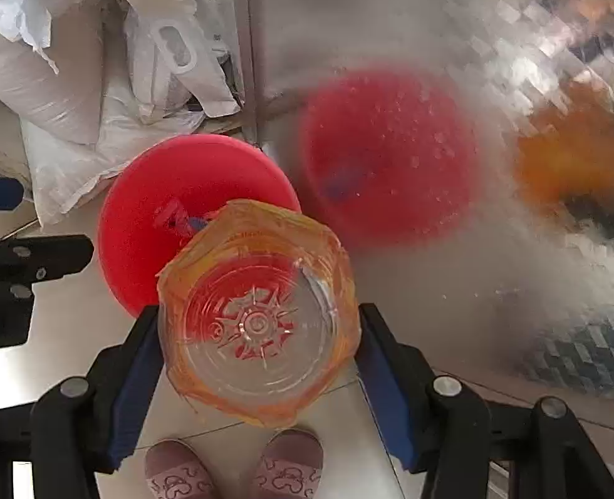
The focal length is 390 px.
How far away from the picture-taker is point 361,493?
1.944ft

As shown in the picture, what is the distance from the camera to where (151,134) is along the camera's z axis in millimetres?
485

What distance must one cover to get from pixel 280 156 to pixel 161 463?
51.9 centimetres

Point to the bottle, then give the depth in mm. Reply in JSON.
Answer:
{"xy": [259, 319], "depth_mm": 98}

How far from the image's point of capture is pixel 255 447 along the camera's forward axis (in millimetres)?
592

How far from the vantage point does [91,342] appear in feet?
1.904

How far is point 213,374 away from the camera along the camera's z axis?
0.315ft

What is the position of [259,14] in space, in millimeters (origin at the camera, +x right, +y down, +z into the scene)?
(-33, -182, 255)

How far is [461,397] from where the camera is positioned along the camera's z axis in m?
0.074

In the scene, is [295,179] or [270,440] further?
[270,440]

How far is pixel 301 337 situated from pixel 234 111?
1.461 feet

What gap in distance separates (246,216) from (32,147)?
52.9cm

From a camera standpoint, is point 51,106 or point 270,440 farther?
point 270,440

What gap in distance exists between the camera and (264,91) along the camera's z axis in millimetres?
365

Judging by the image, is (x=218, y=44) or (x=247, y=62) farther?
(x=218, y=44)

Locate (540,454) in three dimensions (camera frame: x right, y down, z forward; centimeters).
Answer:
(4.6, 4.0, 5.6)

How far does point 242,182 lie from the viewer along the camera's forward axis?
477 millimetres

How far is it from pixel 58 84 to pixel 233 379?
435 millimetres
